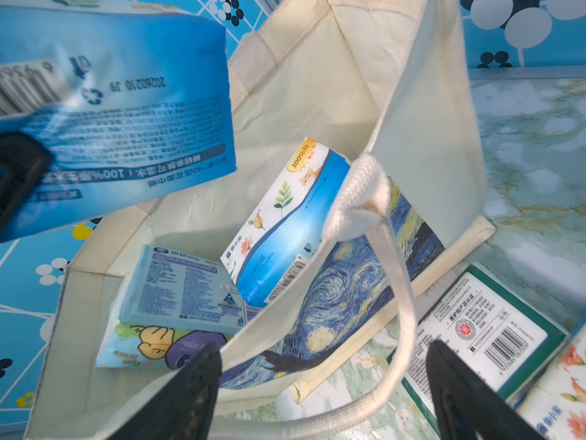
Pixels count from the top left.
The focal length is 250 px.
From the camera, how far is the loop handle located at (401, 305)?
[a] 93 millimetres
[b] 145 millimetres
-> [b] 145 millimetres
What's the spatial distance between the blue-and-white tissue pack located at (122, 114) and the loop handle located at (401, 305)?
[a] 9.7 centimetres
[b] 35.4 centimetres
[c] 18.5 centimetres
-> [c] 18.5 centimetres
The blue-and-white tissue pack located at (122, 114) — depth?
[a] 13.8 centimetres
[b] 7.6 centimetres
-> [a] 13.8 centimetres
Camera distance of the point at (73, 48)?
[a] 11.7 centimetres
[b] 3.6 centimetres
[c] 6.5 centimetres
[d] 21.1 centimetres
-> [a] 11.7 centimetres
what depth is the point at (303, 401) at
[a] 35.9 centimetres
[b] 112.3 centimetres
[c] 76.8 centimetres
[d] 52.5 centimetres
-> [a] 35.9 centimetres
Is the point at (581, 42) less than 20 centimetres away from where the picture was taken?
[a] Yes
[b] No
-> [b] No
